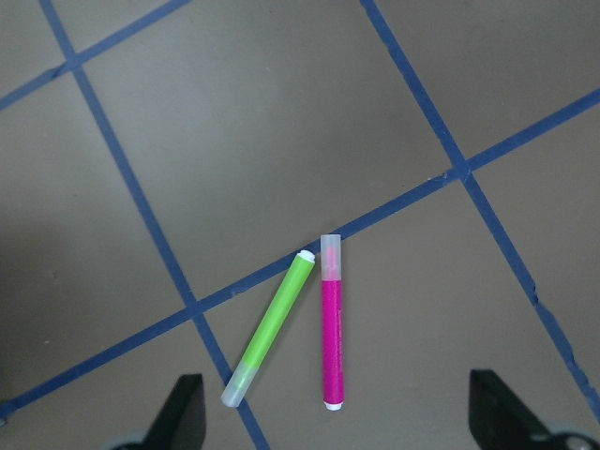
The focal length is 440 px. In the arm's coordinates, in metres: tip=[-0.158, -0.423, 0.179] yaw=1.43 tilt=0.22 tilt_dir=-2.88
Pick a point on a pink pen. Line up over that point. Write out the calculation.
Pink pen: pixel (330, 241)
Where the gripper would land: (339, 321)
Gap right in the picture ~ -0.006 m
Gap up in the picture ~ 0.061 m
Picture right, in the arm's axes = (cos(yaw), sin(yaw)) = (cos(1.43), sin(1.43)) = (0.140, 0.990)
Picture up, in the arm's axes = (-sin(yaw), cos(yaw)) = (-0.990, 0.140)
Move = gap right * picture right + gap up * picture up = -0.006 * (0.140, 0.990) + 0.061 * (-0.990, 0.140) = (-0.061, 0.003) m
Target = tip + move = (-0.158, -0.423) + (-0.061, 0.003) = (-0.219, -0.420) m
Distance to move = sqrt((-0.061)**2 + 0.003**2) = 0.061 m
Already lined up (within 0.02 m)? 0.061 >= 0.02, so no
